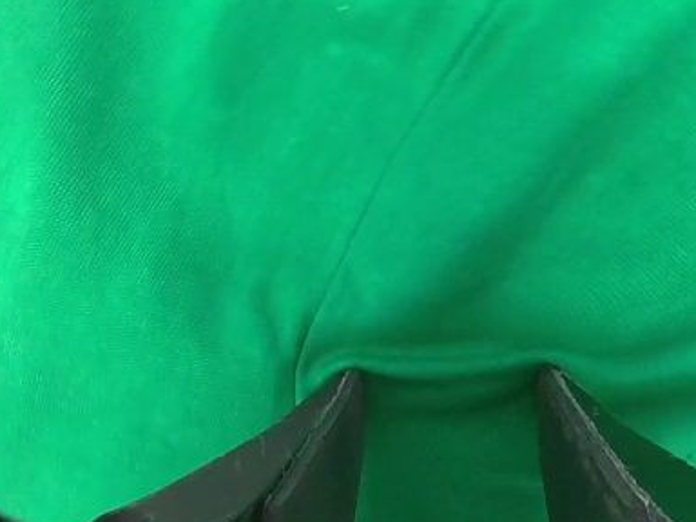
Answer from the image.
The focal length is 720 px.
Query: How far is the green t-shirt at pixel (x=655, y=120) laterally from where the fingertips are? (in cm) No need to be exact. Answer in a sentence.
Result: The lateral shift required before the jaws line up with the green t-shirt at pixel (x=655, y=120) is 4 centimeters to the right.
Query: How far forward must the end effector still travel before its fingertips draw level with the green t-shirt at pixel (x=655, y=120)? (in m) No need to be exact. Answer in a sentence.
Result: The along-axis distance from the fingertips to the green t-shirt at pixel (x=655, y=120) works out to 0.03 meters.
